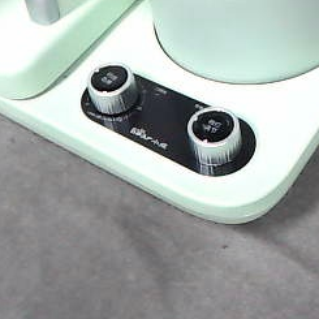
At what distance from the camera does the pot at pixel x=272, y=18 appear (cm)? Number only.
35.7
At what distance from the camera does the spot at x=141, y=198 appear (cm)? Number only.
43.1
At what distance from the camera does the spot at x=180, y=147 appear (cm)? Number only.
38.2
